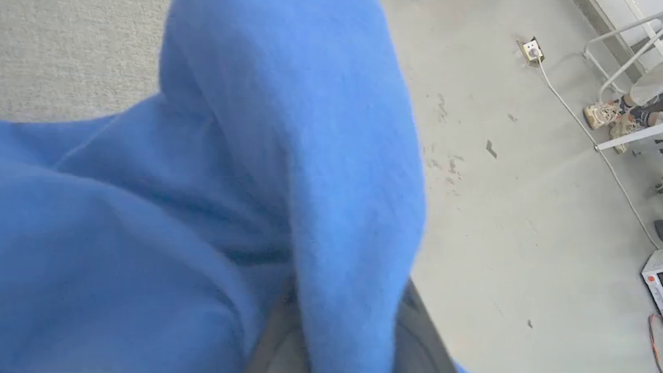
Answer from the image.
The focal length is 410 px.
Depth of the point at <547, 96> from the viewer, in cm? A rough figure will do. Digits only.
166

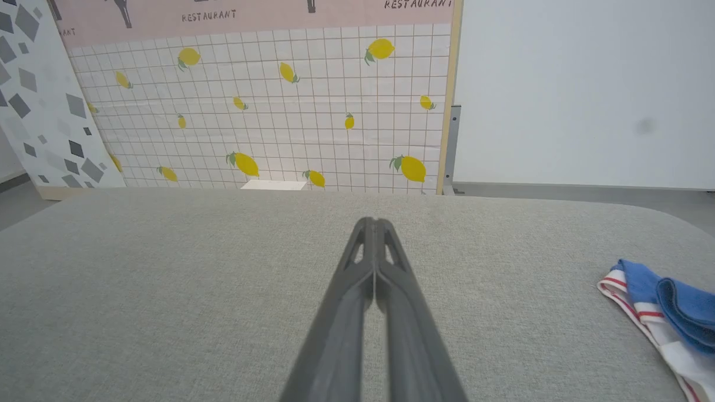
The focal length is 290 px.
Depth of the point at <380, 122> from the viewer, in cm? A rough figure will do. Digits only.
81

